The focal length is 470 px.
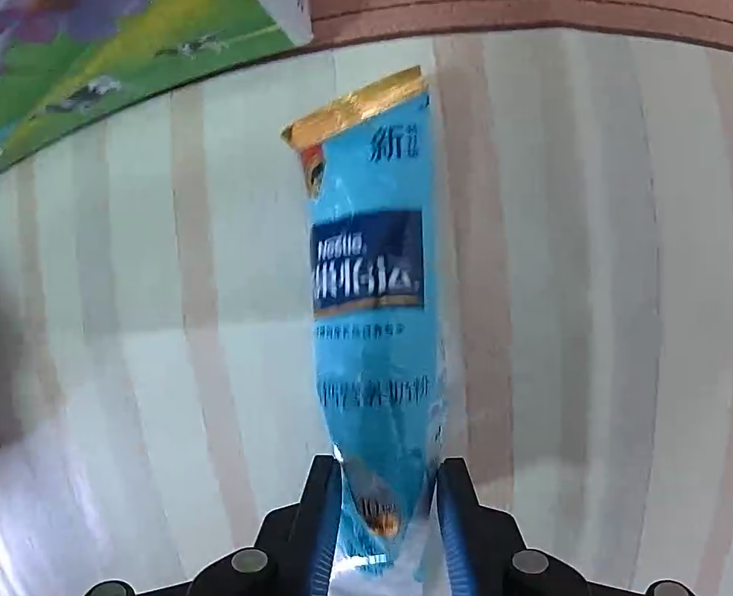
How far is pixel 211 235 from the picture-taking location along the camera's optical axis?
11.2cm

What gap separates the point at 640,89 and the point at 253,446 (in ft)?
0.425

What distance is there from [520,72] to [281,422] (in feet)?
0.330

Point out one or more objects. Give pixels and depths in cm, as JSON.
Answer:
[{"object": "blue sachet", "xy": [372, 291], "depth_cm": 10.1}]

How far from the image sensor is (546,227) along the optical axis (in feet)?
0.320

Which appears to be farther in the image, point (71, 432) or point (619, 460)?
point (71, 432)

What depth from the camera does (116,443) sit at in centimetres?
12.4

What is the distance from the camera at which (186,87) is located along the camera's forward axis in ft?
0.365

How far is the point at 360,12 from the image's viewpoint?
10.3 centimetres

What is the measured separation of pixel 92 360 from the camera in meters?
0.123

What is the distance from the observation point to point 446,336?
104 mm

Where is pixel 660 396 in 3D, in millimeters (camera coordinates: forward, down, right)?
(95, 22, 69)

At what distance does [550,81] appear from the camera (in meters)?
0.094

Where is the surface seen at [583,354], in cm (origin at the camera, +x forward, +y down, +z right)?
(9.8, 1.2, 4.8)

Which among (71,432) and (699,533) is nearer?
(699,533)

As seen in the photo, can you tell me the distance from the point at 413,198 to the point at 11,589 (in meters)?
0.256

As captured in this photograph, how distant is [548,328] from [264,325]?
0.065 m
